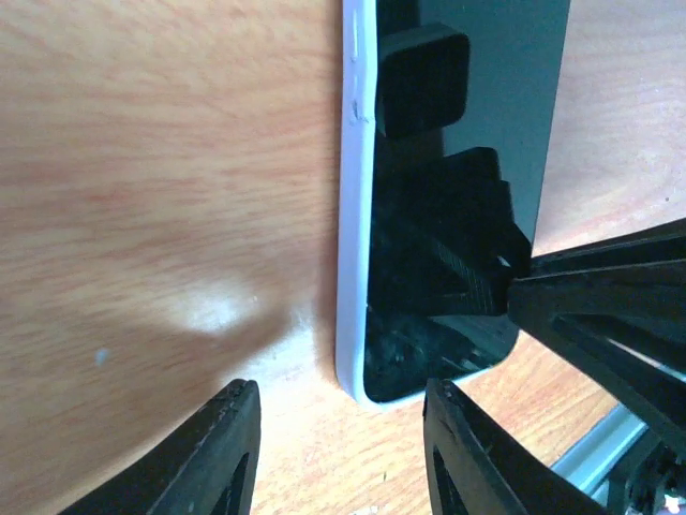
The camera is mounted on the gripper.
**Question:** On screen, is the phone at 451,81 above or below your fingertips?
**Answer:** Above

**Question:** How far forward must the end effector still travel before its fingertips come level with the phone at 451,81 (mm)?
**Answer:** Around 52 millimeters

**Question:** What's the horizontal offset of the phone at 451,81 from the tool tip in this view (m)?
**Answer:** Right by 0.029 meters

